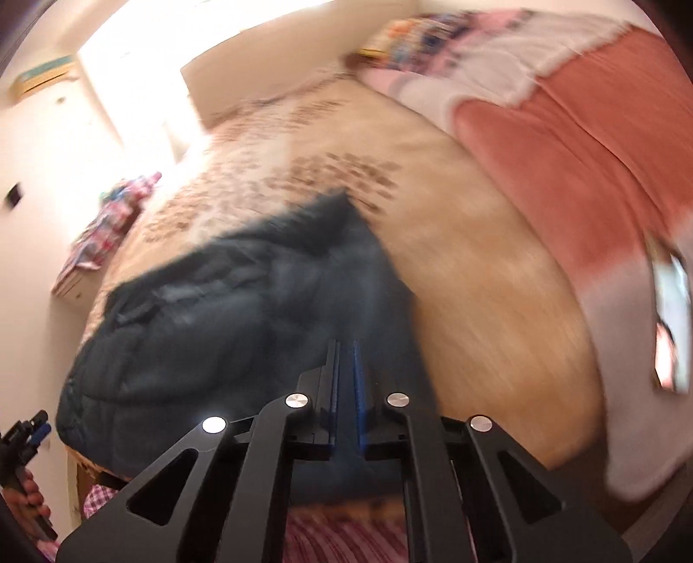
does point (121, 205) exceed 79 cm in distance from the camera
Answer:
yes
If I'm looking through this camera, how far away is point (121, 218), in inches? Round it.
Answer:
Around 53 in.
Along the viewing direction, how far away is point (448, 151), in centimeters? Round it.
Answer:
I'd estimate 41 cm.
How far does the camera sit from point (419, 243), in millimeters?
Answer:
303 mm.
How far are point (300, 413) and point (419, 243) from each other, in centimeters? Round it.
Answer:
It comes to 27 cm.
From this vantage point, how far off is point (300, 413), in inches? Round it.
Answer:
About 3 in.
